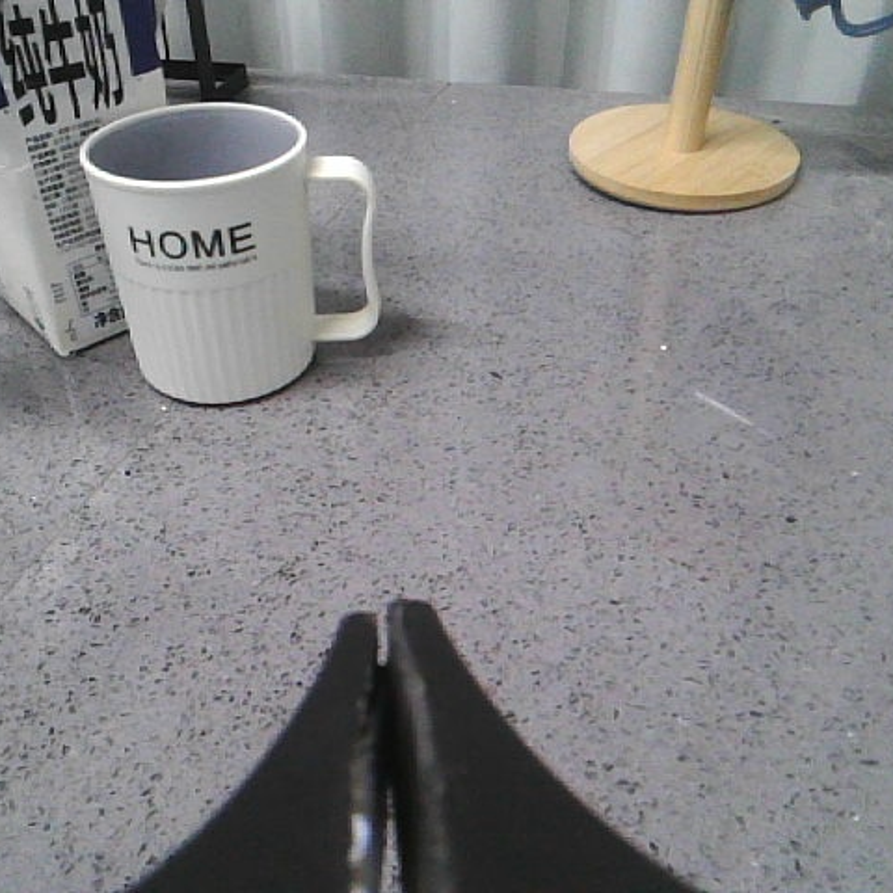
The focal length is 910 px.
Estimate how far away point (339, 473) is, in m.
0.33
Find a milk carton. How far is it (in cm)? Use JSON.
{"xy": [69, 66], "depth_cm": 33.4}
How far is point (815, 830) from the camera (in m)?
0.22
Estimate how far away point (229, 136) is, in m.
0.35
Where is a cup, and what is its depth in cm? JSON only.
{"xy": [198, 186], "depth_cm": 28.8}
